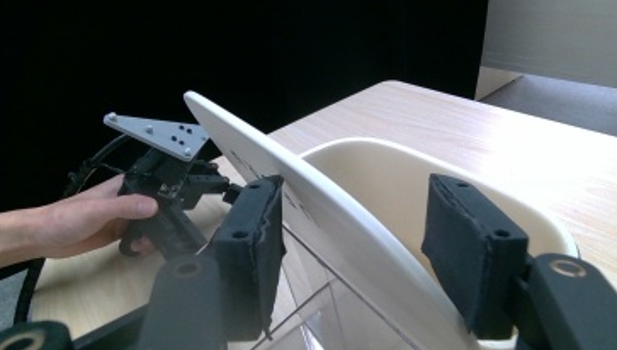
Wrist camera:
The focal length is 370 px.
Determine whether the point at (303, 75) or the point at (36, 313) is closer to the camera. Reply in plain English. Of the point at (303, 75) and the point at (36, 313), nearest the camera position is the point at (36, 313).
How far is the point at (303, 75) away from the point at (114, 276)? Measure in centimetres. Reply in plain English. distance from the point at (303, 75) to the point at (114, 276) is roughly 81.6 centimetres
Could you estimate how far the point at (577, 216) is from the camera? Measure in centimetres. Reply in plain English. The distance from the camera to the point at (577, 216) is 32.7 centimetres.
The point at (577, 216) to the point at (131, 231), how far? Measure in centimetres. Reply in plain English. The estimated distance from the point at (131, 231) to the point at (577, 216) is 43.0 centimetres.
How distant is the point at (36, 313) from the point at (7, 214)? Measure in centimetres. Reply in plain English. Between the point at (7, 214) and the point at (36, 313), the distance is 10.3 centimetres.
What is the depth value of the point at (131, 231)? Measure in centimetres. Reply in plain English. The point at (131, 231) appears at a camera distance of 38.1 centimetres.
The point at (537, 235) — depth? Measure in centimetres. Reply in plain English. The point at (537, 235) lies at roughly 15.6 centimetres from the camera.
